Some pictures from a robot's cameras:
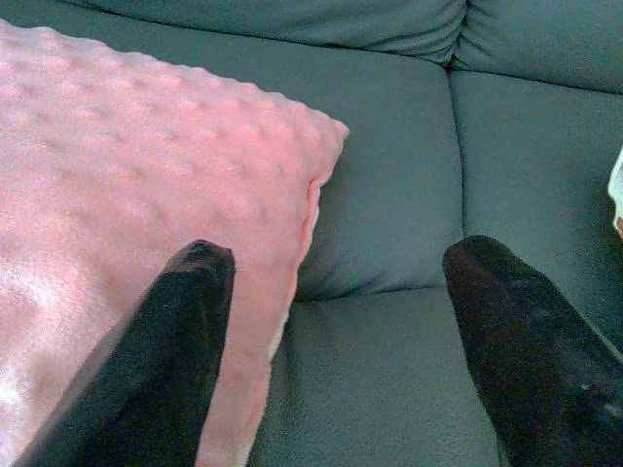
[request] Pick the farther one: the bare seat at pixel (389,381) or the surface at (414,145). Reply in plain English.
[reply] The surface at (414,145) is the farther one.
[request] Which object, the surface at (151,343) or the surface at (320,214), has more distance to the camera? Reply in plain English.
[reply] The surface at (320,214) is more distant.
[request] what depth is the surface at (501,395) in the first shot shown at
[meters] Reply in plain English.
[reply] Roughly 0.071 m.
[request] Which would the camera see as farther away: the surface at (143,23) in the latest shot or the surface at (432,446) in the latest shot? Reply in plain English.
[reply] I'd go with the surface at (143,23) in the latest shot.
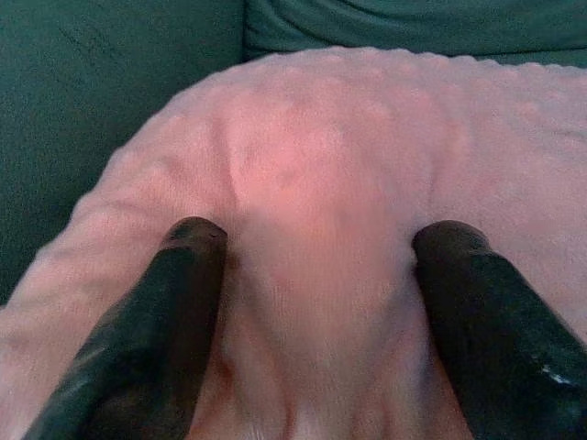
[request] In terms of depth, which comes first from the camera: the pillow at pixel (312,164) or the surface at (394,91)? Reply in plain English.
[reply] The nearer one is the pillow at pixel (312,164).
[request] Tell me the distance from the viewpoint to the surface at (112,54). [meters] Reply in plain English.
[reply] Roughly 0.190 m from the viewpoint.
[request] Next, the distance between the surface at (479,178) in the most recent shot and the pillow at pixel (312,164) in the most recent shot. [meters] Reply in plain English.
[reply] 0.050 m or so.
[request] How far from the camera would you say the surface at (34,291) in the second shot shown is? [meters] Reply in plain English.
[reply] It's roughly 0.090 m from the lens.
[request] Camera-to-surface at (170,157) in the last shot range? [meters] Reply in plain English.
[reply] Looks like 0.119 m.
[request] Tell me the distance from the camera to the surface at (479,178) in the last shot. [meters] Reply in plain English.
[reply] I'd estimate 0.108 m.
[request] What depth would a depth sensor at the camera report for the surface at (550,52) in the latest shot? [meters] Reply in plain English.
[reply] I'd say 0.342 m.
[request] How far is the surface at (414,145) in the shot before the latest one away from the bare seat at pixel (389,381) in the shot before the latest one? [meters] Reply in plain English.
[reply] Looks like 0.170 m.
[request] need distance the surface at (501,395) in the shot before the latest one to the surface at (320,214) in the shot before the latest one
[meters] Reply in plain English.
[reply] Just about 0.171 m.
